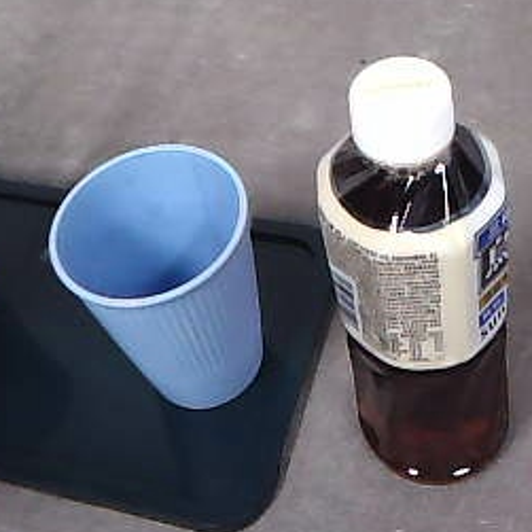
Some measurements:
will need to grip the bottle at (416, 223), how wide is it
around 5.8 centimetres

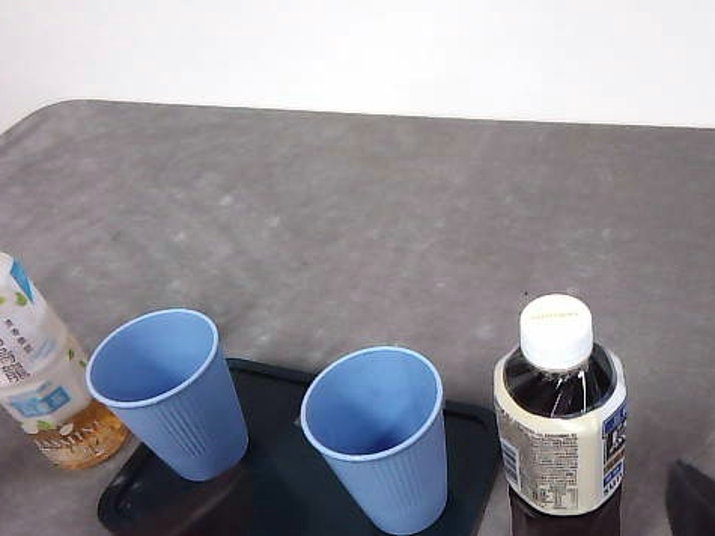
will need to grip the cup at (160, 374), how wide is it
around 7.7 centimetres

